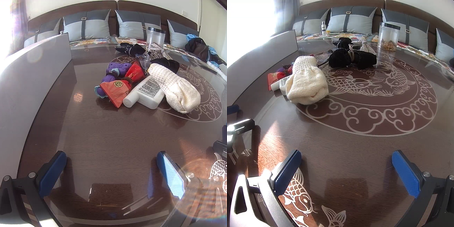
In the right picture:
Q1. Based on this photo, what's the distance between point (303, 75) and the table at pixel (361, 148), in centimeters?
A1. I get 12 centimeters.

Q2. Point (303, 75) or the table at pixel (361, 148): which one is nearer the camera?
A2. That would be the table at pixel (361, 148).

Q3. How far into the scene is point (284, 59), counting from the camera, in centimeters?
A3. Maybe 32 centimeters.

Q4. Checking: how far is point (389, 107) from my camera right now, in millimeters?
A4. Roughly 152 millimeters.

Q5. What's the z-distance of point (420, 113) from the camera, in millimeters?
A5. Point (420, 113) sits about 143 millimeters away.

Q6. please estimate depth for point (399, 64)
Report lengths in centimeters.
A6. Maybe 26 centimeters.

